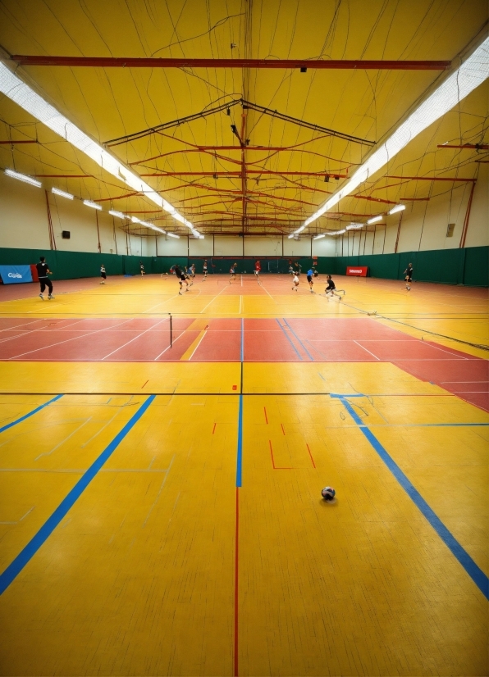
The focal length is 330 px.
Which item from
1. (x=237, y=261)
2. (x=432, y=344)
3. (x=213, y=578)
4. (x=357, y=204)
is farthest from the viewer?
(x=237, y=261)

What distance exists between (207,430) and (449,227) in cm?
2628

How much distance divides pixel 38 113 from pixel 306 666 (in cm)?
1534

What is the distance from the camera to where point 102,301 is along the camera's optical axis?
1571 cm

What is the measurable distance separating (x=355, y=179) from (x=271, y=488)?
19.1 metres

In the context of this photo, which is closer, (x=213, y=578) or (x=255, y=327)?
(x=213, y=578)

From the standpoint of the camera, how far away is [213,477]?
3.08m

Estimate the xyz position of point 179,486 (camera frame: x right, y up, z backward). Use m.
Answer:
(-0.59, -1.35, -2.96)

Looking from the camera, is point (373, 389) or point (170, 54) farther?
point (170, 54)

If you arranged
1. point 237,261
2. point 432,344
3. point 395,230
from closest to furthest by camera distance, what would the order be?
point 432,344 < point 395,230 < point 237,261

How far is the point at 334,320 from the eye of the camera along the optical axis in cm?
1104

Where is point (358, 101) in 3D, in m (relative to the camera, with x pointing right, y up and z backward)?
(4.01, 8.38, -11.50)

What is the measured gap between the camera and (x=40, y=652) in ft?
5.63

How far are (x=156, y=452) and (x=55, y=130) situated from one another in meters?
14.1

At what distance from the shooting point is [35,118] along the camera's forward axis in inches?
498

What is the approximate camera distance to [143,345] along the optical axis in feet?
25.2

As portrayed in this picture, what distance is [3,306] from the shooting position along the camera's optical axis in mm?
13078

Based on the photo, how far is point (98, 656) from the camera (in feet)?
5.58

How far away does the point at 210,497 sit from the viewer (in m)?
2.82

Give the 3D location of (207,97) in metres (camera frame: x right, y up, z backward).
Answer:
(-1.31, 8.49, -11.45)

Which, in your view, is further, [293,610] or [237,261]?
[237,261]

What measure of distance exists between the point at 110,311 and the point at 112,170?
9.19 metres

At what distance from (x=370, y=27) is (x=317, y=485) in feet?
36.8
